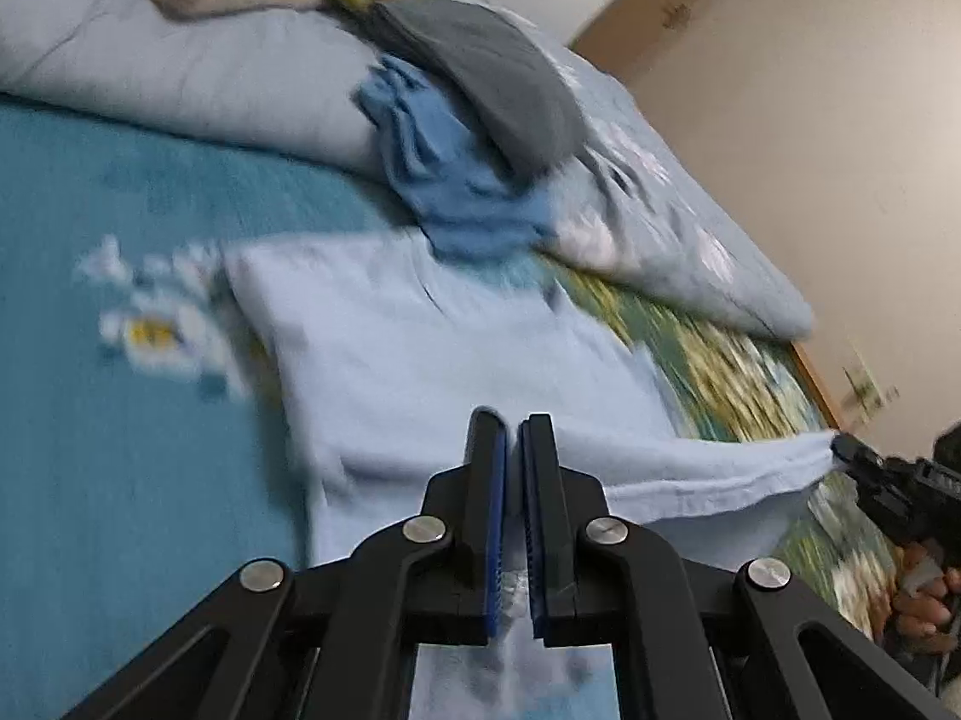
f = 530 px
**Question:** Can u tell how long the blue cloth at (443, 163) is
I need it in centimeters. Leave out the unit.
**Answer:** 19.3

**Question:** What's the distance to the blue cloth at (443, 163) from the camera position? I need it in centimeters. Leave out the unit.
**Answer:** 40.4

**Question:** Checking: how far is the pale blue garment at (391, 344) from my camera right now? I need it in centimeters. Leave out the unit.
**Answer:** 29.8

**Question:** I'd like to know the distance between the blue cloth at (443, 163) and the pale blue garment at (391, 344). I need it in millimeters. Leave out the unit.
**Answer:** 170

